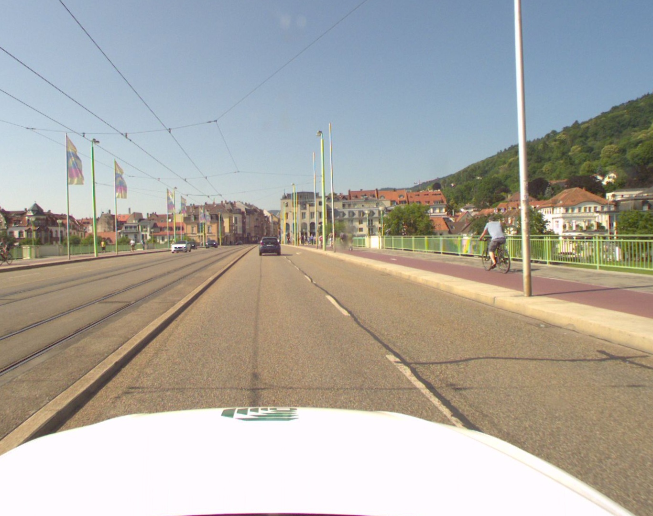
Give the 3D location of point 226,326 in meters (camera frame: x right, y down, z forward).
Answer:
(-1.72, 1.12, 7.62)

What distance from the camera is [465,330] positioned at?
7.69 m

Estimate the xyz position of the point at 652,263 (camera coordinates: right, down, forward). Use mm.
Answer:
(8346, 95, 13775)

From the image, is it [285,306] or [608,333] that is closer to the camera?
[608,333]

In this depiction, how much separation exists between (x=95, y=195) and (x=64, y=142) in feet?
23.3

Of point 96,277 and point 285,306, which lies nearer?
point 285,306

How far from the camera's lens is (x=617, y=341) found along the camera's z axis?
7093 mm

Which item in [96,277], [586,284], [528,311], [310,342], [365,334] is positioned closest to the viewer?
[310,342]

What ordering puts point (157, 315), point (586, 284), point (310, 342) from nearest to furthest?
point (310, 342) → point (157, 315) → point (586, 284)

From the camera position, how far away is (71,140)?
110 feet

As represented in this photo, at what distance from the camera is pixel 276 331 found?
740 centimetres

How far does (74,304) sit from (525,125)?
10259mm

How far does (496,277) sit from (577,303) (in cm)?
489

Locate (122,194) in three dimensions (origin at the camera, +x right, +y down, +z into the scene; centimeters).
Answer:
(-2167, -652, 4567)

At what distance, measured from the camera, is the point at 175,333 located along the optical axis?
6984 millimetres

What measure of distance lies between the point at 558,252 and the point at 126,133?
15.7m

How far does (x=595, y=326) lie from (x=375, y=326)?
313cm

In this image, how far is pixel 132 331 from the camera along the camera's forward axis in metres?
6.76

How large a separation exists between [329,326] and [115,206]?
44094mm

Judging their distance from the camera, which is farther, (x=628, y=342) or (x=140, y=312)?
(x=140, y=312)

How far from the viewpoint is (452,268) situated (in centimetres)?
1702

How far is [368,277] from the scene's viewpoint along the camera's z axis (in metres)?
17.0

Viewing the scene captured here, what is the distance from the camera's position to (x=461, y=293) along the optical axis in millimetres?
12126
